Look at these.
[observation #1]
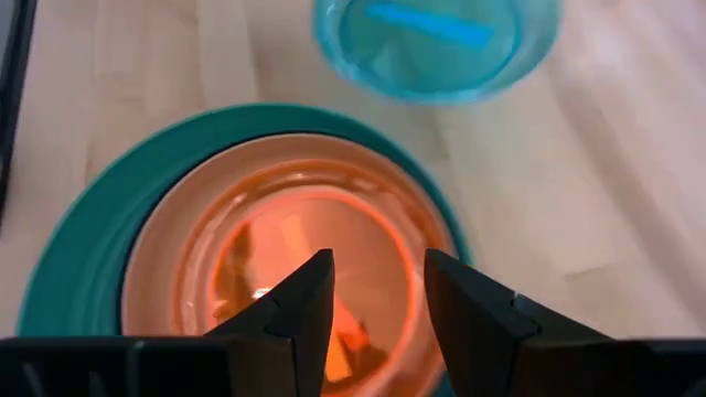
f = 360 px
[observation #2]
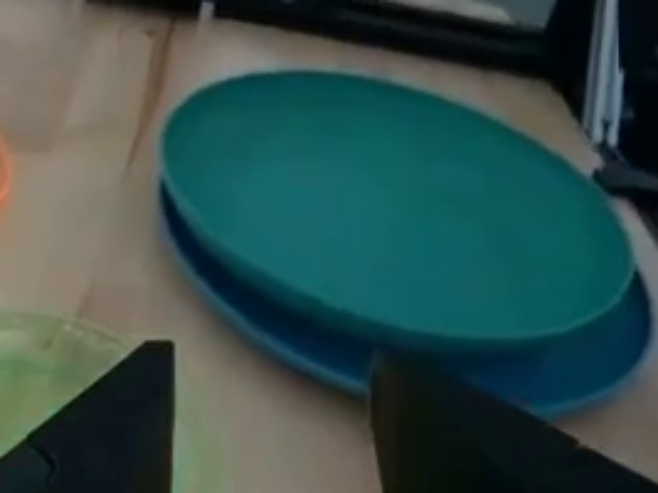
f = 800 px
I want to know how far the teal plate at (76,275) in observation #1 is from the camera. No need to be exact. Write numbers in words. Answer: Eight inches.
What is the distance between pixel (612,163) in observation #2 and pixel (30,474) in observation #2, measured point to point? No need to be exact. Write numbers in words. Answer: Twenty-four inches.
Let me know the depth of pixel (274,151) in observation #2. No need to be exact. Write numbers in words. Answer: Nineteen inches.
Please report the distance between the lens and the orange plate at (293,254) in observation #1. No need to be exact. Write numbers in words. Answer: Nine inches.
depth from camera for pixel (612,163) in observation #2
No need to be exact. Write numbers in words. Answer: Twenty-four inches.
